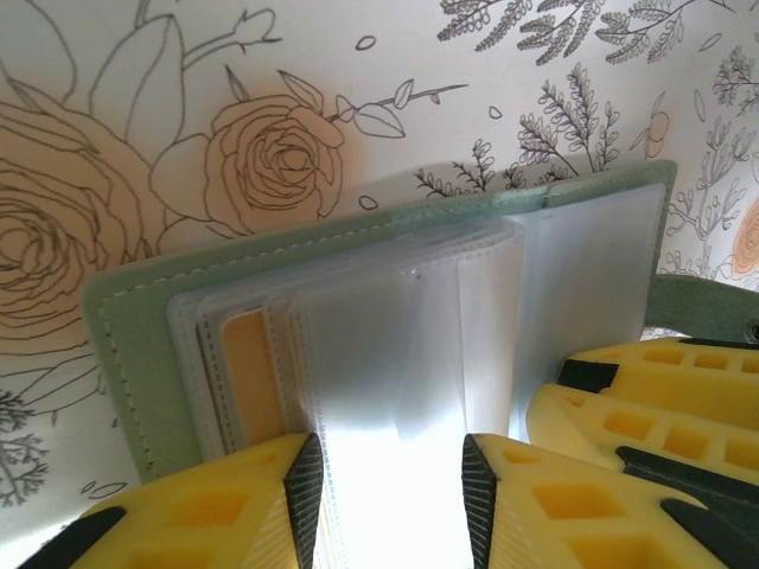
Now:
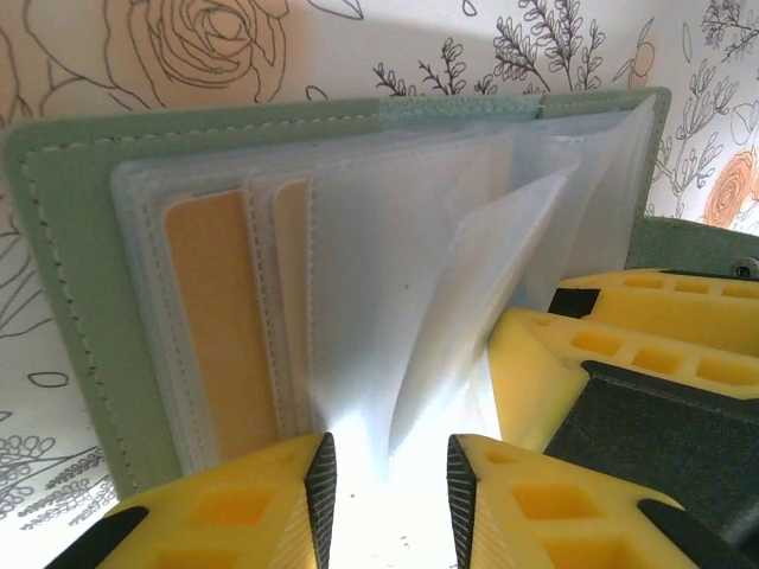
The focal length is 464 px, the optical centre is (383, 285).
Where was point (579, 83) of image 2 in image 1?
[598, 157]
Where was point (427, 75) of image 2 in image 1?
[461, 172]
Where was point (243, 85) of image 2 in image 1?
[308, 204]
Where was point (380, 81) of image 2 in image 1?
[420, 183]
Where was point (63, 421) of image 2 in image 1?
hidden
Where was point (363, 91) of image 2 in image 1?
[406, 194]
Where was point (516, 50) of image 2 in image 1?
[538, 139]
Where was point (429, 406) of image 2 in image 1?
hidden
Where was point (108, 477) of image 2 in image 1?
hidden
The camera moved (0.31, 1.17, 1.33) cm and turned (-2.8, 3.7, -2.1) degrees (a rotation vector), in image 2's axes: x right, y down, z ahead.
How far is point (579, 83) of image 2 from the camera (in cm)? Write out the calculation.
Same point in image 1: (598, 157)
Lens distortion: small
Without the rotation = (598, 157) rotated by (2.8, -3.7, 2.1) degrees = (570, 144)
Disparity in y = 144 - 83 = 61 px
Pixels from centre = 144 - 285 = -141 px
Depth = (focal length × move down - pixels from centre × move ahead) / disparity = (464 × 1.17 - (-141) × 1.33) / 61 = (542.88 - (-187.53)) / 61 = 730.41 / 61 = 12.0 cm
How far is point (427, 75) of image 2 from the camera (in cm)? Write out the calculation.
Same point in image 1: (461, 172)
Lens distortion: small
Without the rotation = (461, 172) rotated by (2.8, -3.7, 2.1) degrees = (436, 151)
Disparity in y = 151 - 75 = 76 px
Pixels from centre = 151 - 285 = -134 px
Depth = (focal length × move down - pixels from centre × move ahead) / disparity = (464 × 1.17 - (-134) × 1.33) / 76 = (542.88 - (-178.22)) / 76 = 721.1 / 76 = 9.5 cm
